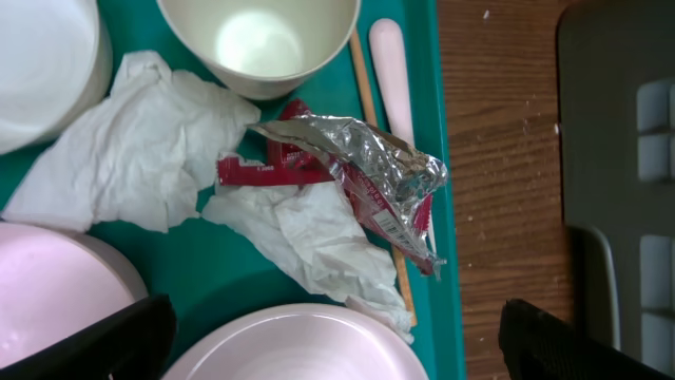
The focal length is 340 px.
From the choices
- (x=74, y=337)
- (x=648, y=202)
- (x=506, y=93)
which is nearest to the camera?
(x=74, y=337)

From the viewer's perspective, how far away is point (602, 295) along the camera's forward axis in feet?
0.827

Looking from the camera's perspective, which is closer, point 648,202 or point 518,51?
point 648,202

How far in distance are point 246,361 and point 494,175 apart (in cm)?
21.4

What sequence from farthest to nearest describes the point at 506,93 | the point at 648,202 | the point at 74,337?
the point at 506,93, the point at 648,202, the point at 74,337

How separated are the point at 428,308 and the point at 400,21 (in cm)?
19.9

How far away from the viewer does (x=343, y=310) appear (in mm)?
208

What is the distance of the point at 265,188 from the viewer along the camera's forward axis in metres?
0.194

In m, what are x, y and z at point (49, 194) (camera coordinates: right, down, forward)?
(-0.130, 0.002, 0.152)

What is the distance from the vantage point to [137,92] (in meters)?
0.168

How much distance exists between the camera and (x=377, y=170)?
0.191 metres

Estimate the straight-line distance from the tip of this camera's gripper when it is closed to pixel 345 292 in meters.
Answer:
0.114

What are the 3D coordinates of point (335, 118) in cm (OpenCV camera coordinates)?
(-0.1, -3.9, 18.8)

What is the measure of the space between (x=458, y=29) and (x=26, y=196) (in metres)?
0.269

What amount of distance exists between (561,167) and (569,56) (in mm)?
84

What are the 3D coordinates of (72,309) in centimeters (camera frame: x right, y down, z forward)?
(-14.9, 6.7, 19.0)

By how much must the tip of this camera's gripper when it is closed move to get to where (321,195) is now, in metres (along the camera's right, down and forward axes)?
(-0.009, -0.031, 0.097)

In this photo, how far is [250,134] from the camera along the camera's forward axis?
0.687ft

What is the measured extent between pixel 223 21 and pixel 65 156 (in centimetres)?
11.1

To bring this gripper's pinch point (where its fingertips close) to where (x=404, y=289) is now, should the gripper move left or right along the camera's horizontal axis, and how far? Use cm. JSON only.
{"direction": "right", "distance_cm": 4.6}

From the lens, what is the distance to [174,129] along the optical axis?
0.177m

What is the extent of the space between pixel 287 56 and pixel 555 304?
279 mm

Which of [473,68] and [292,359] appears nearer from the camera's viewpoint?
[292,359]

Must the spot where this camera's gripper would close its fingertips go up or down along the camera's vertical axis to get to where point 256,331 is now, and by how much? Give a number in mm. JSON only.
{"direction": "down", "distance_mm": 50}

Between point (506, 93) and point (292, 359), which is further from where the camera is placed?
point (506, 93)

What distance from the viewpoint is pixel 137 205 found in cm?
17.8

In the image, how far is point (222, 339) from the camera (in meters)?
0.197
